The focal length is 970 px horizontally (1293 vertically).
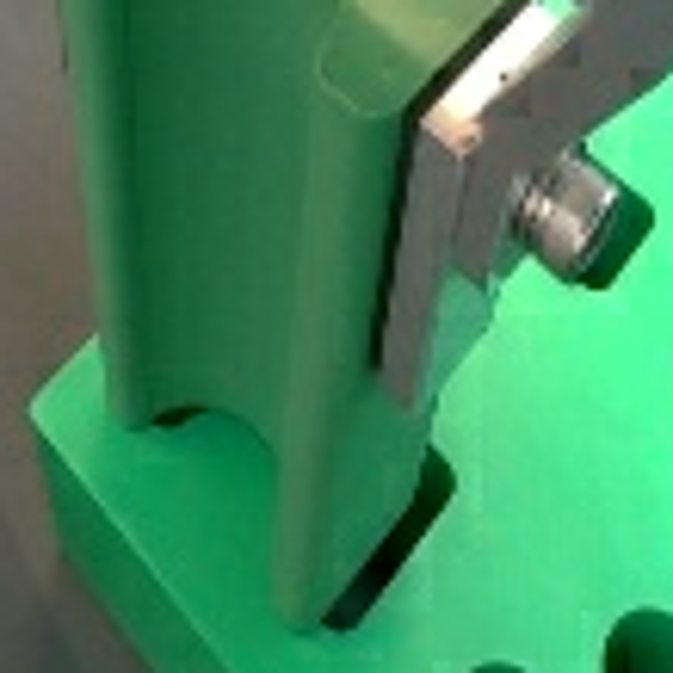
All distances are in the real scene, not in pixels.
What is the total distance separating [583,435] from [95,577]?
4.50 inches

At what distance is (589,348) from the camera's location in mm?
220

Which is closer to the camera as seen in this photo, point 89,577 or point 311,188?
point 311,188

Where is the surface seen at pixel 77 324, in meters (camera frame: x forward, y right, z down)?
(0.270, -0.074, -0.003)

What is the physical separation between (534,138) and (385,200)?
0.058 feet

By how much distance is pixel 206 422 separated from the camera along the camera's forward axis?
203 millimetres

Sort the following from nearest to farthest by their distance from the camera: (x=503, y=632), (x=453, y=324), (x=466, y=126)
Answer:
(x=466, y=126) → (x=453, y=324) → (x=503, y=632)

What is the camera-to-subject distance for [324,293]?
125mm

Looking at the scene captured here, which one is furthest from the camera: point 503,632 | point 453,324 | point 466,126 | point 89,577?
point 89,577

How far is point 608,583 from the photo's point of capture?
195 millimetres

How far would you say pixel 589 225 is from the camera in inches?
4.46

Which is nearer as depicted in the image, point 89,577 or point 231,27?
point 231,27

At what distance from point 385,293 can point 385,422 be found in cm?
3.3

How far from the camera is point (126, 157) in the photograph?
0.159m

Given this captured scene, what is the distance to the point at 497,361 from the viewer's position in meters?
0.216

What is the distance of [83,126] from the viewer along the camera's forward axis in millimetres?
154

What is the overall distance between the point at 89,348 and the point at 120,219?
4.8 cm

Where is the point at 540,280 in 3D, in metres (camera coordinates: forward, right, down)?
(0.228, 0.046, -0.009)

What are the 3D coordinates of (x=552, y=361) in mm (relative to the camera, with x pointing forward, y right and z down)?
(218, 47, 4)

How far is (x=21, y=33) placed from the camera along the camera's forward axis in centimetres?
31.9

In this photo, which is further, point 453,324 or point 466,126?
point 453,324
